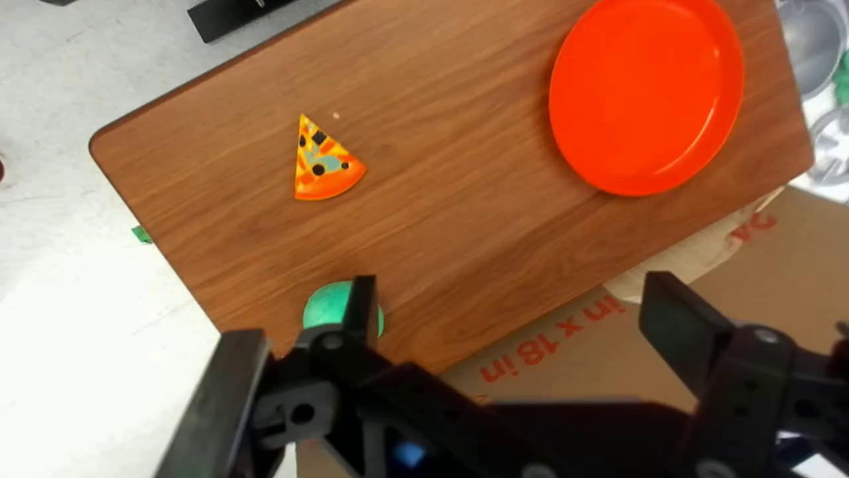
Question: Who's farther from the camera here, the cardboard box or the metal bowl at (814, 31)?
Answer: The metal bowl

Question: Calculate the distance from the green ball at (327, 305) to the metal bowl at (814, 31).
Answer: 93.3 cm

